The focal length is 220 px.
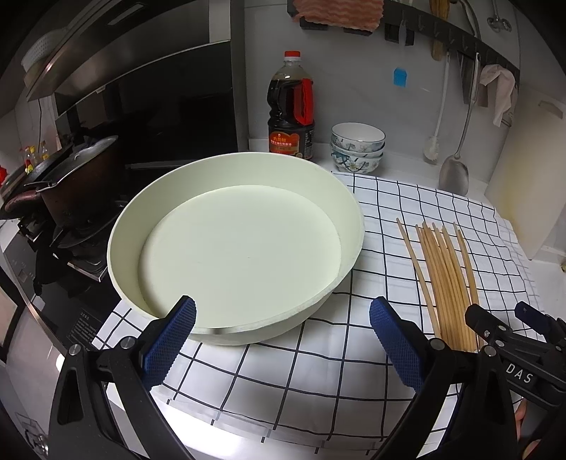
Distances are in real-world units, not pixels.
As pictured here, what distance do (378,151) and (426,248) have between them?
0.695 ft

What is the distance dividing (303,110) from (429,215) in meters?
0.316

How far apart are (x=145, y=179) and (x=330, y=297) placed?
527 mm

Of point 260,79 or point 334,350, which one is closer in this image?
point 334,350

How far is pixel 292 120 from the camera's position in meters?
0.384

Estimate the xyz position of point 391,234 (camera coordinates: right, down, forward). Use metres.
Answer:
(0.168, -0.004, 0.308)

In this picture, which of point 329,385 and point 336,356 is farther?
point 336,356

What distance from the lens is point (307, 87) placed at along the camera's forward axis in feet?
1.101

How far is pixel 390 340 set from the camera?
0.081 m

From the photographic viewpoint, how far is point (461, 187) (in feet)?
1.230

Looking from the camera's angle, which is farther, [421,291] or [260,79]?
[260,79]

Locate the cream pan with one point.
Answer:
(198, 318)

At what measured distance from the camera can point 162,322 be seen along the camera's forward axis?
0.254ft

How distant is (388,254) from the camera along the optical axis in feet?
0.917

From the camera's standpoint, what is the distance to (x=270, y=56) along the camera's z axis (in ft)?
1.211

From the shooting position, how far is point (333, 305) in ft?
0.731

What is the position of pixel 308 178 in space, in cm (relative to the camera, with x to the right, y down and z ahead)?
(3.7, -8.5, 30.7)

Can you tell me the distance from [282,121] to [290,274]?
31.1 centimetres
